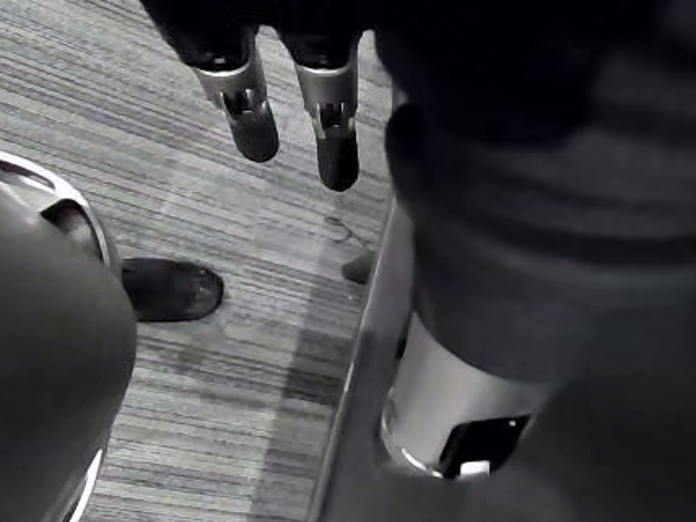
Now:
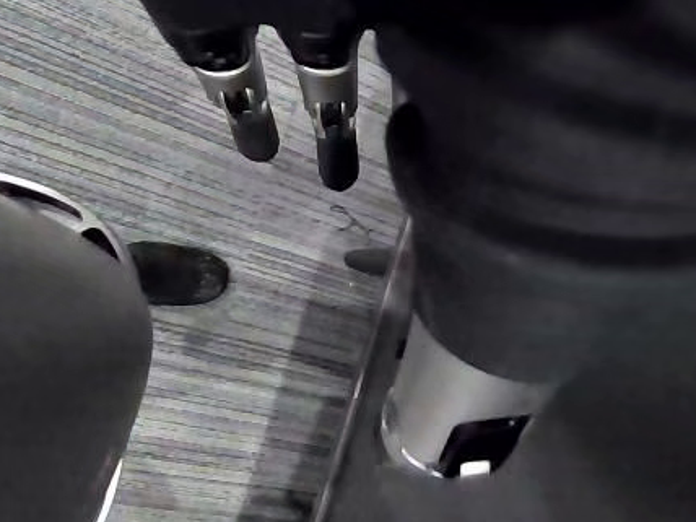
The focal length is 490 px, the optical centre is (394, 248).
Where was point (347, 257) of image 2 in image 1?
[344, 270]
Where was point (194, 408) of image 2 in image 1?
[190, 431]
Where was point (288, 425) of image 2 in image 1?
[289, 447]
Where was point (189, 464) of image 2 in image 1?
[185, 491]
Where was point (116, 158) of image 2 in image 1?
[110, 177]
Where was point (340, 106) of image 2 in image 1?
on the gripper
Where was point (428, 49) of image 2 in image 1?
on the gripper
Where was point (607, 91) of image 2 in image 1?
on the gripper
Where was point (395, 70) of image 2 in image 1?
on the gripper
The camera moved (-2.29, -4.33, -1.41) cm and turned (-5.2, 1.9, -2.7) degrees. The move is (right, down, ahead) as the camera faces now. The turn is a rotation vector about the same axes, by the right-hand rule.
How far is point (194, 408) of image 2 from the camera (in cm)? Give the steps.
Same point in image 1: (190, 431)
Lens distortion: small
With the camera's turn undone = (190, 431) rotated by (5.2, -1.9, 2.7) degrees = (169, 374)
Parallax in y = 374 - 408 = -34 px
Pixels from centre = 374 - 248 = 126 px
Depth = (focal length * move down - pixels from centre * move ahead) / parallax = (490 * (-4.33) - 126 * (-1.41)) / (-34) = (-2121.7 - (-177.66)) / (-34) = -1944.04 / (-34) = 57.2 cm
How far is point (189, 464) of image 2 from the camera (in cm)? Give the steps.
Same point in image 1: (185, 491)
Lens distortion: small
With the camera's turn undone = (185, 491) rotated by (5.2, -1.9, 2.7) degrees = (164, 431)
Parallax in y = 431 - 464 = -33 px
Pixels from centre = 431 - 248 = 183 px
Depth = (focal length * move down - pixels from centre * move ahead) / parallax = (490 * (-4.33) - 183 * (-1.41)) / (-33) = (-2121.7 - (-258.03)) / (-33) = -1863.67 / (-33) = 56.5 cm
